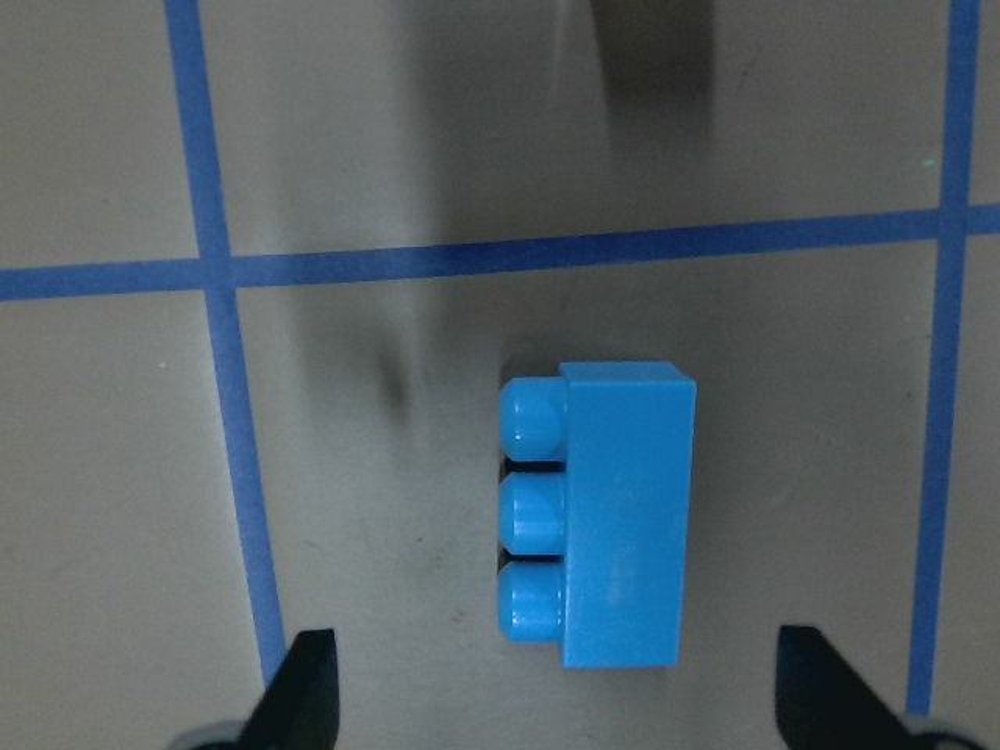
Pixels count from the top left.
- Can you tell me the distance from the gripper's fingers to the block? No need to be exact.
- My estimate: 0.04 m.
